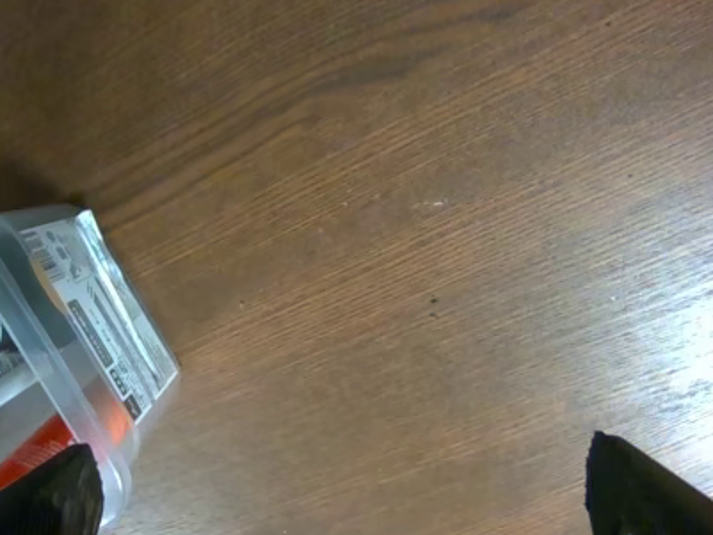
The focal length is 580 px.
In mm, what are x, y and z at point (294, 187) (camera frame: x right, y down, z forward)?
(-30, -38, 272)

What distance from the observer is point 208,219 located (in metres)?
0.277

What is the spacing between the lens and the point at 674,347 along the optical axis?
28.0cm

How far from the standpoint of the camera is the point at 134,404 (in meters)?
0.237

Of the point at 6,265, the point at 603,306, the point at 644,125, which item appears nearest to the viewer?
the point at 6,265

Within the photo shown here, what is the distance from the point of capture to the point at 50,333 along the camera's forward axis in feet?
0.667

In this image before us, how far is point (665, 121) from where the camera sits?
10.10 inches

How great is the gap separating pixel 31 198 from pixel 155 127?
0.076 metres

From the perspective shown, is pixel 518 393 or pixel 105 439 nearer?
pixel 105 439

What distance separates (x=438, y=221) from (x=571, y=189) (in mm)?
61

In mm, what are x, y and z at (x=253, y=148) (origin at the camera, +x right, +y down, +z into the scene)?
(-49, -56, 268)

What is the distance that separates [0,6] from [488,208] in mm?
247

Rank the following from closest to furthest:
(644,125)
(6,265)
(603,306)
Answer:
1. (6,265)
2. (644,125)
3. (603,306)

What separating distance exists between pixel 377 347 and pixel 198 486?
13.0 centimetres

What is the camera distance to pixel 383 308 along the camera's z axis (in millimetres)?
284

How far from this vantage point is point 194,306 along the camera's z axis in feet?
0.947

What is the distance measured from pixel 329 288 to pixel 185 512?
156mm

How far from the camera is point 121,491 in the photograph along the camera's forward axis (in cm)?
21.1

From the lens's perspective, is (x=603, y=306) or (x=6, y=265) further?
(x=603, y=306)

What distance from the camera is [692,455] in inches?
11.54

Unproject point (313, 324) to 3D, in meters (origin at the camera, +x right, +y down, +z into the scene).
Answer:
(-0.022, 0.028, 0.287)

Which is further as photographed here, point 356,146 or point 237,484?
point 237,484

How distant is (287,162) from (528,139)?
110 millimetres
